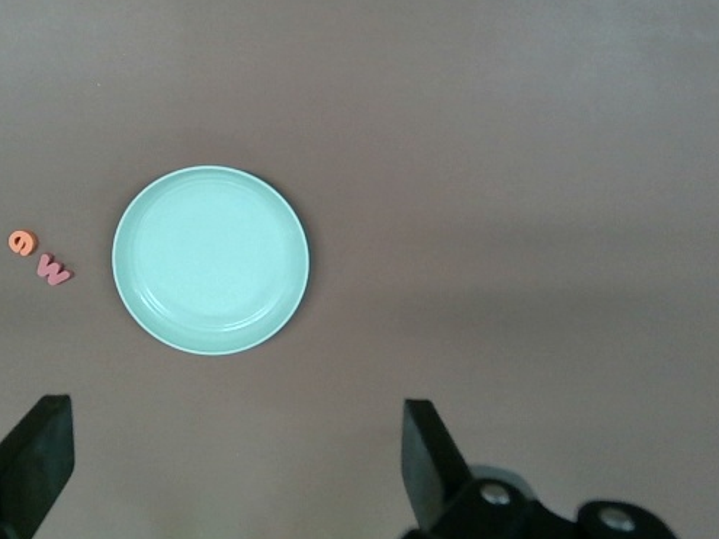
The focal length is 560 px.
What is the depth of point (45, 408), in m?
0.138
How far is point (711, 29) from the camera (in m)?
0.540
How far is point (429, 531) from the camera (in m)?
0.092
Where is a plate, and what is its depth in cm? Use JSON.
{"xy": [209, 254], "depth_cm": 58.6}
